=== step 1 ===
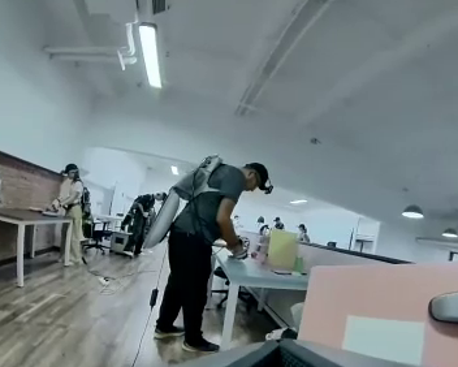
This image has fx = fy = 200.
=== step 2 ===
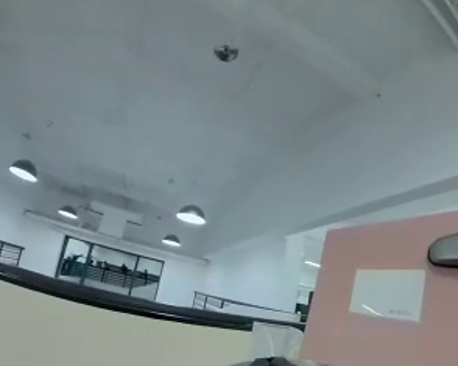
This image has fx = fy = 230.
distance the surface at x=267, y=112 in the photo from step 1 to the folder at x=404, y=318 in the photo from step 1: 446 centimetres.
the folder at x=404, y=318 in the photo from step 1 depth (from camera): 12 centimetres.
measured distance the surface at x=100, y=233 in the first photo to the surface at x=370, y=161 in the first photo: 671 centimetres.
